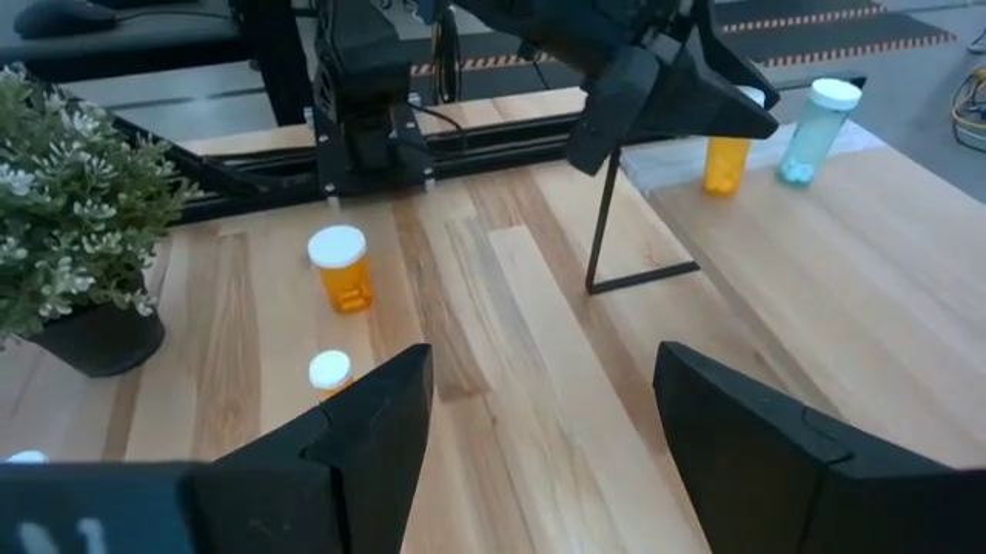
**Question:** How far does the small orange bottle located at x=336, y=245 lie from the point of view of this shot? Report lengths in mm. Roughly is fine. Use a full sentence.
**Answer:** The camera depth at the small orange bottle located at x=336, y=245 is 406 mm.

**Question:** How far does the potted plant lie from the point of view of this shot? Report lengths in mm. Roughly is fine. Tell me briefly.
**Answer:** The camera depth at the potted plant is 300 mm.

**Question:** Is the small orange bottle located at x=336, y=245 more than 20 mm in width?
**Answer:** Yes

